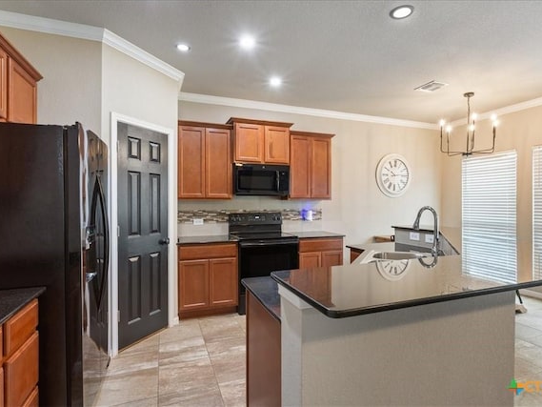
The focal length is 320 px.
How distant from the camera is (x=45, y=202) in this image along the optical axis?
1797 millimetres

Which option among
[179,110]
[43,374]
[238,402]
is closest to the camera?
[43,374]

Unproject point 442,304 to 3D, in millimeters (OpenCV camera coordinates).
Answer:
(690, 406, 1248)

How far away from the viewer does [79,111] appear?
263 centimetres

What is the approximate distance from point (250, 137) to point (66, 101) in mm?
1974

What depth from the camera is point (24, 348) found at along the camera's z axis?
1.59m

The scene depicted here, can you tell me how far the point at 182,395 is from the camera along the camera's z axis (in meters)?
2.24

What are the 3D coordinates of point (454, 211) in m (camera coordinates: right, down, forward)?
(3.18, 0.13, 5.36)

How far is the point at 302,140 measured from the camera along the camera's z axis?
4.37 metres

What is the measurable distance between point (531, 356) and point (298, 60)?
3419mm

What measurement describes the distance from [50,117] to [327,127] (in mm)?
3533

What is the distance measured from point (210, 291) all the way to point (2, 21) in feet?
9.75

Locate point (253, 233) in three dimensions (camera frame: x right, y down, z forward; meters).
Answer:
(-0.23, 0.40, 4.33)

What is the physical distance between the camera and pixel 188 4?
2.27 metres

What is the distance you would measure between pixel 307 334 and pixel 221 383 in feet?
5.49

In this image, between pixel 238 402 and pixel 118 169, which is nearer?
pixel 238 402

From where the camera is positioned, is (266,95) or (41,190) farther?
(266,95)

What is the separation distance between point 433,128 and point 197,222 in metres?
4.42

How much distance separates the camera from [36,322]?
68.6 inches

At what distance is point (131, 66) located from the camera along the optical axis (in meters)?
2.95

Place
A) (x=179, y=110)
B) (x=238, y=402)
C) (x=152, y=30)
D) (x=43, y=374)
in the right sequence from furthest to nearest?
(x=179, y=110)
(x=152, y=30)
(x=238, y=402)
(x=43, y=374)

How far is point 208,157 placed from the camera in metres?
3.90

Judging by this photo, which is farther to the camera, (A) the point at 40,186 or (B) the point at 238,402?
(B) the point at 238,402
